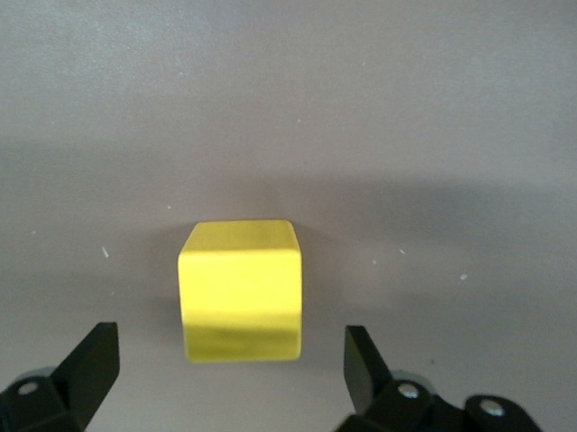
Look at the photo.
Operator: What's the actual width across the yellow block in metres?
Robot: Around 0.049m.
